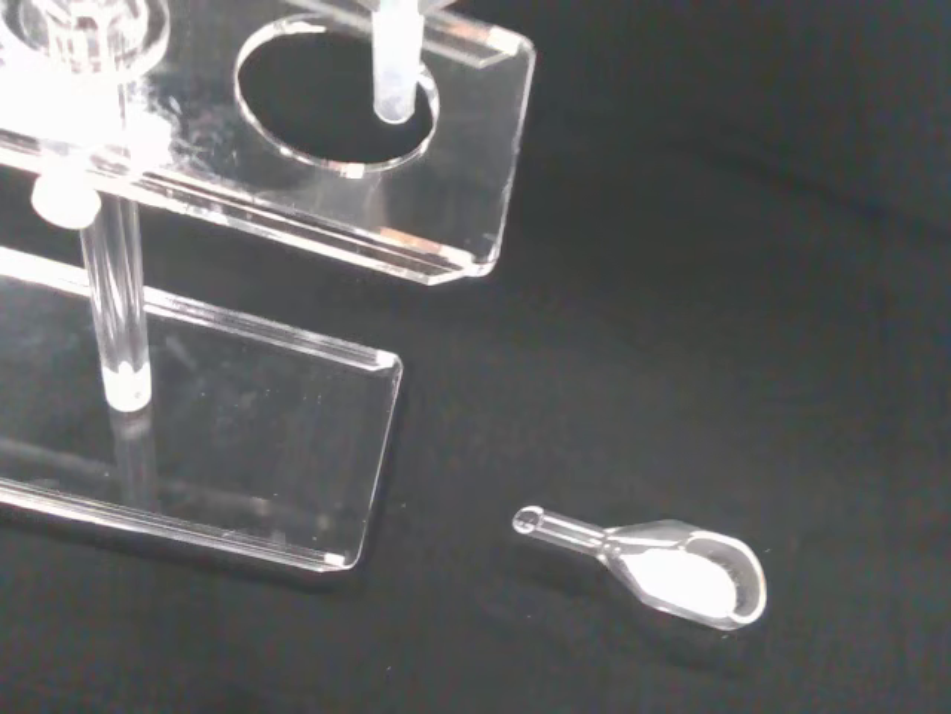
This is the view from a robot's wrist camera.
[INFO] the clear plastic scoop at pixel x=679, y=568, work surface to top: 0.9 inches
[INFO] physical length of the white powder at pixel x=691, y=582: 2.0 inches
